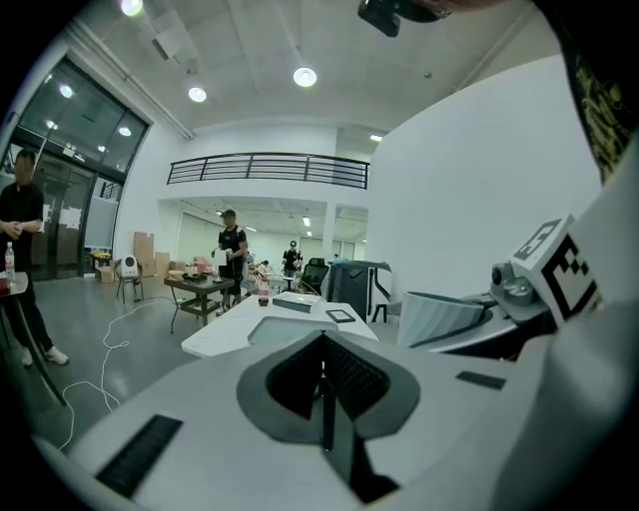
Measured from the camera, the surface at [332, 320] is 0.74 m away.
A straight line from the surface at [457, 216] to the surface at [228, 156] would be 5.10 m long.
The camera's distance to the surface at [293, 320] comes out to 0.67 m.
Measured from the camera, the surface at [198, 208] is 4.47 m away.
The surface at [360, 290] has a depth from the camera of 1.66 m.
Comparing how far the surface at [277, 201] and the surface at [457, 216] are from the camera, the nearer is the surface at [457, 216].
